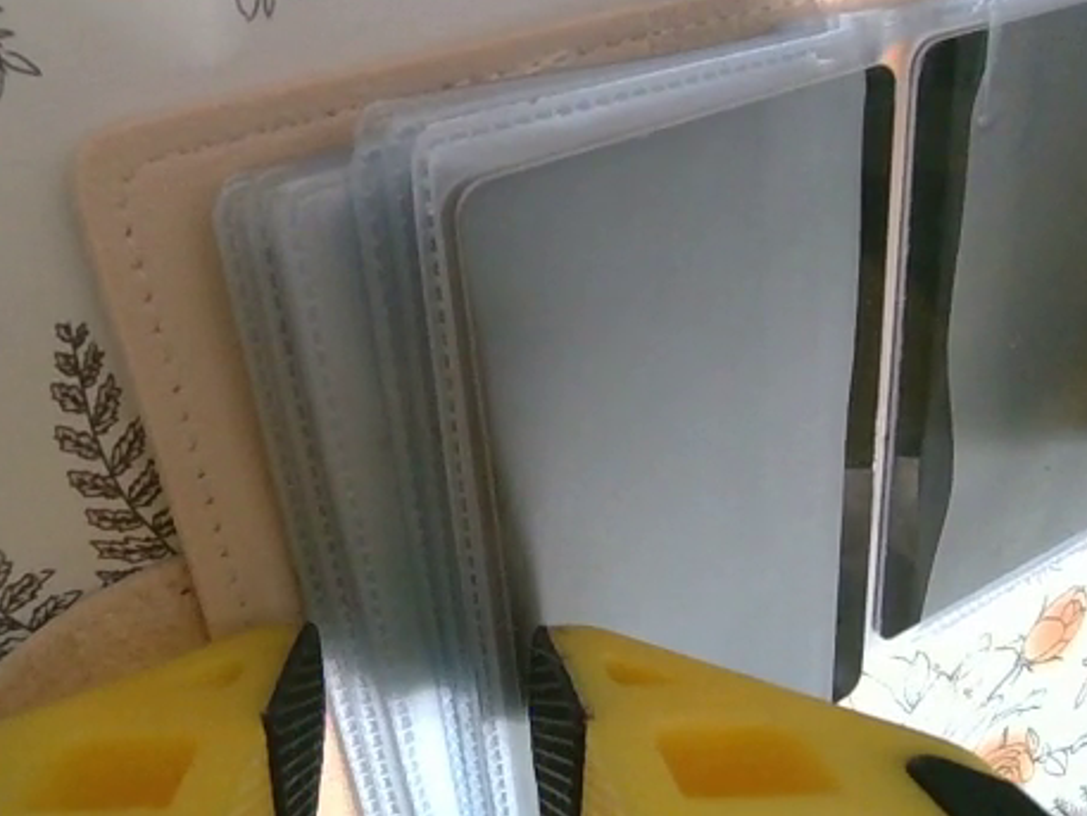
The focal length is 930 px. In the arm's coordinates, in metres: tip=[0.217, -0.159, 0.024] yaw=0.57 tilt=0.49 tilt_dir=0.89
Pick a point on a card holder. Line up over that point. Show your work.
Card holder: at (664, 353)
Going straight down, the gripper lands at: (411, 646)
Offset right in the image ≈ 0.026 m
Offset up in the image ≈ 0.030 m
Image right, in the arm's axes = (cos(yaw), sin(yaw)) = (cos(0.57), sin(0.57)) = (0.842, 0.540)
Image up, in the arm's axes = (-sin(yaw), cos(yaw)) = (-0.540, 0.842)
Move = offset right × image right + offset up × image up = 0.026 × (0.842, 0.540) + 0.030 × (-0.540, 0.842) = (0.006, 0.039) m
Target = tip + move = (0.217, -0.159) + (0.006, 0.039) = (0.223, -0.120) m
Length of the move = √(0.006² + 0.039²) = 0.039 m
Already lined up (within 0.02 m)? 0.039 ≥ 0.02, so no
